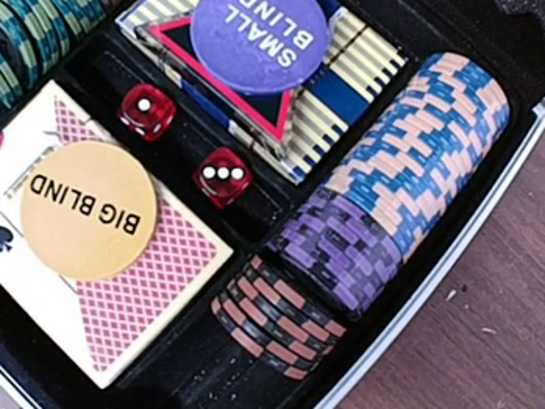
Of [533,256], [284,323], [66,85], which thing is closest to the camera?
[284,323]

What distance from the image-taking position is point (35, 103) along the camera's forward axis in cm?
17.4

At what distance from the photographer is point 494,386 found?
202mm

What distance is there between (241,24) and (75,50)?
0.07m

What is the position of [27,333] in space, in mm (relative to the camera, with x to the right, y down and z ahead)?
(-80, 44, 159)

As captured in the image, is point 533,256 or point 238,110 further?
point 533,256

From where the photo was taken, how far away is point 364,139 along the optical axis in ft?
0.58

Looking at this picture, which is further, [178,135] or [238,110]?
[178,135]

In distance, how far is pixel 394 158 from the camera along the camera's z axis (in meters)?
0.17

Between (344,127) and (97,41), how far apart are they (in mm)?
99

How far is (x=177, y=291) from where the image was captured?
0.17 metres

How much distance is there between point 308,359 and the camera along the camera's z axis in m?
0.16

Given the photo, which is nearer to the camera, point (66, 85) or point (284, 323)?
point (284, 323)

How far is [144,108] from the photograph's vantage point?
183 mm

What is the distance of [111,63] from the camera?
19.9 cm

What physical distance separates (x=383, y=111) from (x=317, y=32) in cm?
3.8

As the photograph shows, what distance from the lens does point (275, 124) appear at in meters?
0.17

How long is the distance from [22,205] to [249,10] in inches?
4.00

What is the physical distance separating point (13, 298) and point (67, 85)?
0.261 feet

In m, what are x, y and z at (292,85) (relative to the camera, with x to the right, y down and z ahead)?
(0.007, -0.039, 0.169)

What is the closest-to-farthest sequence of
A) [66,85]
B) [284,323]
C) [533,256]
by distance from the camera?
[284,323]
[66,85]
[533,256]

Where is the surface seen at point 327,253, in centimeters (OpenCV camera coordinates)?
(1.6, 1.5, 15.8)

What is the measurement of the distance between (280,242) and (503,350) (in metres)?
0.12
